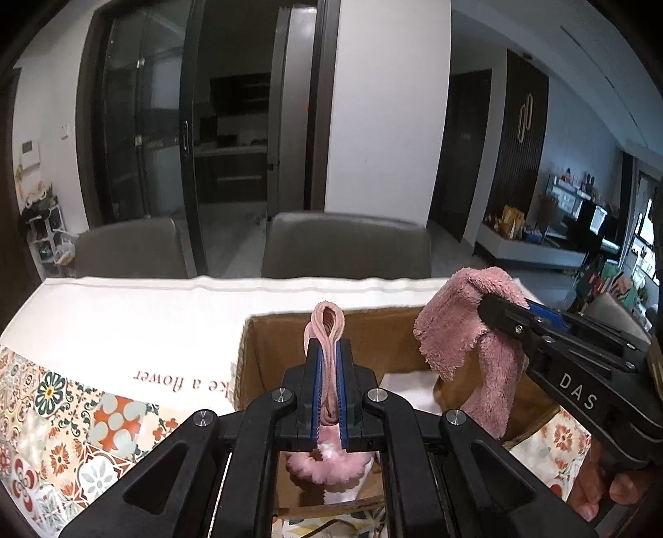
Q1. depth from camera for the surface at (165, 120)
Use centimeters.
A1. Its depth is about 96.5 cm.

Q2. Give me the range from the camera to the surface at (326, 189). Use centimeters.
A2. Roughly 121.4 cm from the viewpoint.

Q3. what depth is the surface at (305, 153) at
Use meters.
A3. Looks like 1.220 m.

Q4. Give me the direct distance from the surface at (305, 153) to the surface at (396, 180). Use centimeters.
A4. About 49.6 cm, straight-line.

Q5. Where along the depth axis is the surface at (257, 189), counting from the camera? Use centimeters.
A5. That's 293.9 cm.

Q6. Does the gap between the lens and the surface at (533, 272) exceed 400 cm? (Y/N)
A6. N

